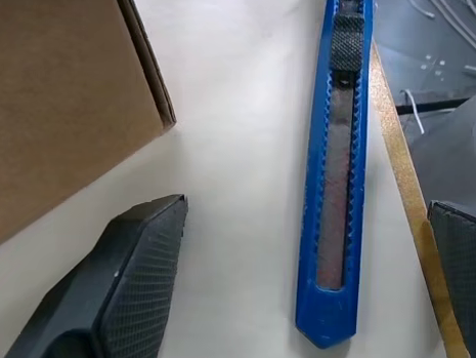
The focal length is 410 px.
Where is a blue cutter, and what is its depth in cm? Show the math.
Location: (331, 236)
Edge pixels: (308, 154), (365, 158)
Size in the image = sqrt((365 - 308)^2 + (158 - 154)^2) = 57 px
True size ≈ 1.5 cm
Distance from the camera = focal length * true size / size in the image = 410 * 1.5 / 57 = 10.8 cm
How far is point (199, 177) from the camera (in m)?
0.109
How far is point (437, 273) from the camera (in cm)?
10.0
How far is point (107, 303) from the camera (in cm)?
6.0
